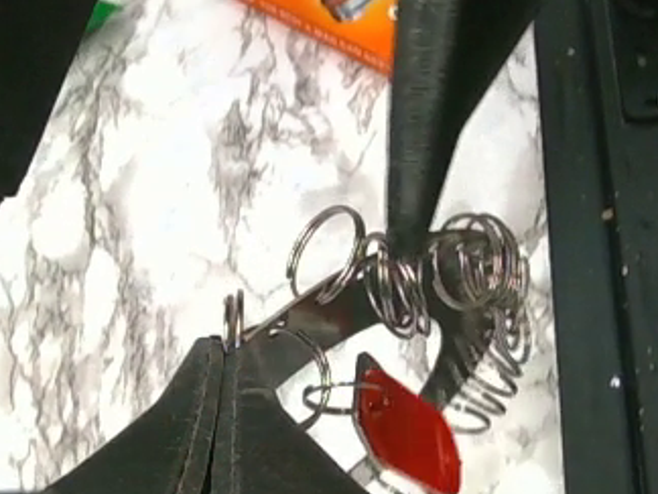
Query: Depth reading at the spot at pixel x=163, y=240?
Result: 538 mm.
Query: The spot at pixel x=126, y=218 closer than 300 mm to the lens? (yes/no)
Result: No.
Query: Give me the depth of the spot at pixel x=551, y=277.
Result: 472 mm.
Query: Estimate the camera's range to the spot at pixel x=516, y=228.
Result: 487 mm.
Query: Between the spot at pixel x=163, y=240 and the spot at pixel x=551, y=277, how far is it?
Result: 251 mm.
